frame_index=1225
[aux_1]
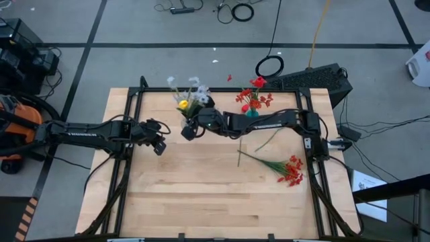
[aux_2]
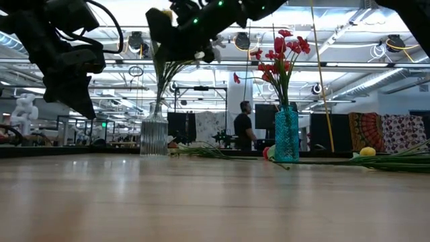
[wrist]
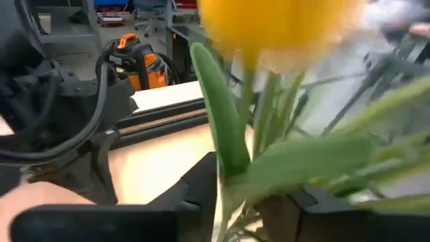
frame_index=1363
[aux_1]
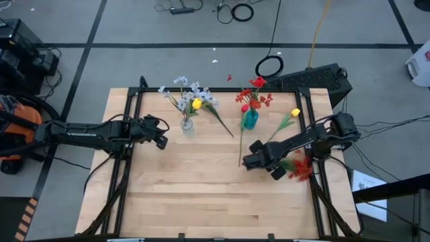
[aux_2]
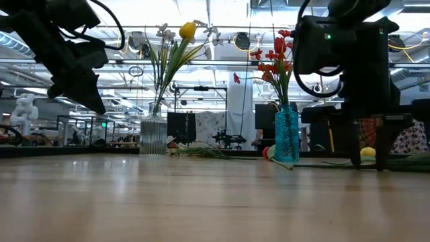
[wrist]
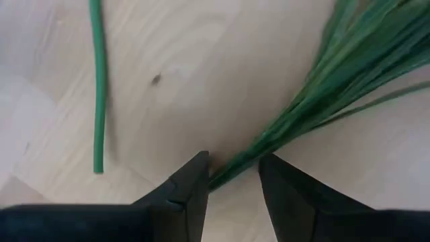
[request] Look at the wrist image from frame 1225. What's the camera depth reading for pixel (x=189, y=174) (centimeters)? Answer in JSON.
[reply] {"answer_cm": 7.7}
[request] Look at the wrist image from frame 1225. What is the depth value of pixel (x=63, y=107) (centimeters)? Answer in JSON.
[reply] {"answer_cm": 17.8}
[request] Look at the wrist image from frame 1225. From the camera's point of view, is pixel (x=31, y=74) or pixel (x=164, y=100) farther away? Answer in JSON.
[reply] {"answer": "pixel (x=164, y=100)"}
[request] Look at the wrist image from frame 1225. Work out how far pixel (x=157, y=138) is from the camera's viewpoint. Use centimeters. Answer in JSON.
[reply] {"answer_cm": 42.7}
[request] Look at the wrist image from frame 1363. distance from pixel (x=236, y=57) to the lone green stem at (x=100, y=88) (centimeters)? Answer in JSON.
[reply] {"answer_cm": 6.5}
